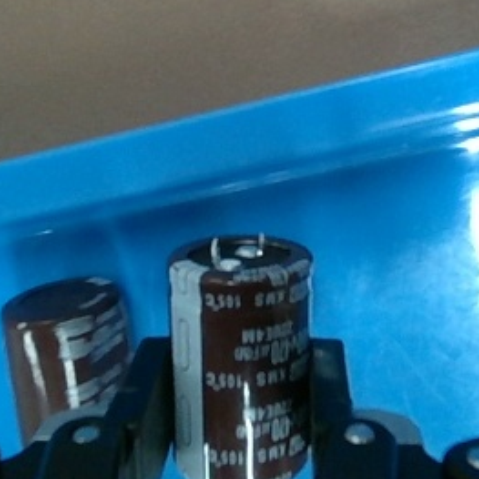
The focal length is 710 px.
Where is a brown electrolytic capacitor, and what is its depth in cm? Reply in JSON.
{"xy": [243, 348], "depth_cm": 13.6}
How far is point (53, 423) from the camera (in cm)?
13.5
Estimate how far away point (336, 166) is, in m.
0.175
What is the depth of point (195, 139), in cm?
14.8
